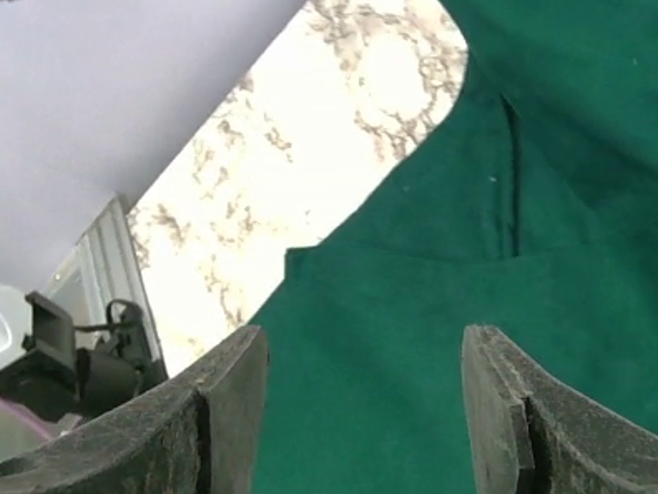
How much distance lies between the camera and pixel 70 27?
713 mm

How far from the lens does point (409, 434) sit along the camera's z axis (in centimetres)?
36.5

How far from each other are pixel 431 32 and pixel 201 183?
1.009 feet

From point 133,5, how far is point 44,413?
16.67 inches

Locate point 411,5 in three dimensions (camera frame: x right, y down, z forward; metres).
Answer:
(0.078, -0.226, 0.610)

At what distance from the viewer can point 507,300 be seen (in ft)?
1.30

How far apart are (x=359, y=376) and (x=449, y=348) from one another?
0.06m

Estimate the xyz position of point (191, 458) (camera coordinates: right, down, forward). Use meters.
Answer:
(-0.019, 0.029, 0.092)

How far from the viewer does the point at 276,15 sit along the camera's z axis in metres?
0.78

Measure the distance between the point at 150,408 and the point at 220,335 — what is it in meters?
0.53

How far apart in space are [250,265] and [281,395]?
0.20 m

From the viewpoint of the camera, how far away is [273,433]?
0.44m

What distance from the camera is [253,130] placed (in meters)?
0.71

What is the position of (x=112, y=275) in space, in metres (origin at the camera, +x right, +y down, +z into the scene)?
(-0.252, 0.033, 0.792)

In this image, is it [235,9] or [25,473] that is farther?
[235,9]

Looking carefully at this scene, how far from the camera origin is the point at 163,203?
2.563ft

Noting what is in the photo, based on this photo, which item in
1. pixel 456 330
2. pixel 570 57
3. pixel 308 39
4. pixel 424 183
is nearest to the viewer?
pixel 570 57

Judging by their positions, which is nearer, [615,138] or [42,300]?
[615,138]

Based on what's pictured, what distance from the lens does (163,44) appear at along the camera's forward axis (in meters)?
0.76

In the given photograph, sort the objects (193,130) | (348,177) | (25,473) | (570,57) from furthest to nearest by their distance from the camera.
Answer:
(193,130) → (348,177) → (570,57) → (25,473)

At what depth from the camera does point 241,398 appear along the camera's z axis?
123 millimetres

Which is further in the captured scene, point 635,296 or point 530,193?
point 530,193

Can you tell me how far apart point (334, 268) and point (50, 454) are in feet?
1.23
